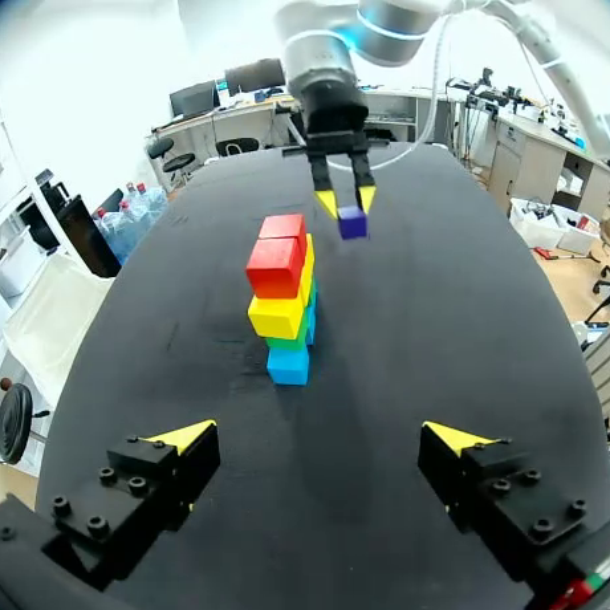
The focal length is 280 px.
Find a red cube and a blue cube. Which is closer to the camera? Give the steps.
Red cube: pixel (273, 268), depth ≈ 17.4 cm
Blue cube: pixel (285, 364), depth ≈ 23.1 cm
Compare the depths: 17.4 < 23.1
Closer: red cube
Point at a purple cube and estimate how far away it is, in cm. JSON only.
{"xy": [350, 218], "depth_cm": 30.8}
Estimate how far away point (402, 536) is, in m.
0.160
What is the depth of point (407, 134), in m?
2.243
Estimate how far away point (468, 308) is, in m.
0.283
